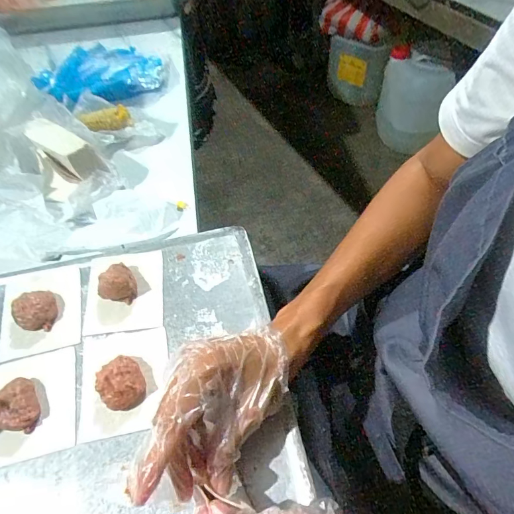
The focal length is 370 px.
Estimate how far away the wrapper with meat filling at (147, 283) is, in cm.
35.5
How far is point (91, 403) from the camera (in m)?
0.297
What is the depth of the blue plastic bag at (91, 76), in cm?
59.2
